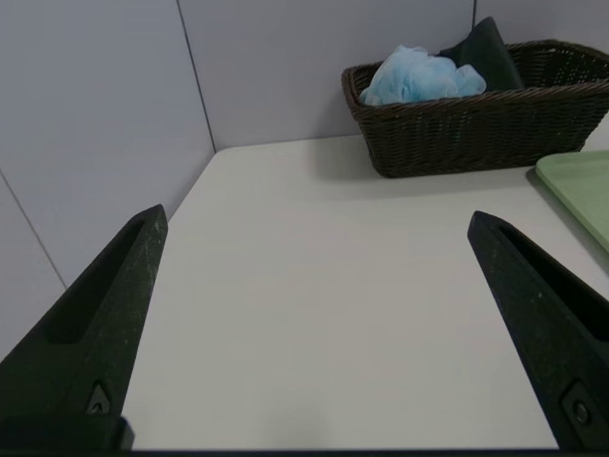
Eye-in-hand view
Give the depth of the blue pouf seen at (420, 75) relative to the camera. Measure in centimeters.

Maybe 44.2 cm.

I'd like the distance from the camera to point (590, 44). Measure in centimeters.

The camera is 56.1 cm from point (590, 44).

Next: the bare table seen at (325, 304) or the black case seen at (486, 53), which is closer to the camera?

I'd say the bare table.

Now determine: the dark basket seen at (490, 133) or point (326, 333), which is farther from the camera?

The more distant is the dark basket seen at (490, 133).

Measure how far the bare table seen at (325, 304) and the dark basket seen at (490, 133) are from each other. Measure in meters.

Around 0.276 m.

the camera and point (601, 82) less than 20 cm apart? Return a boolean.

false

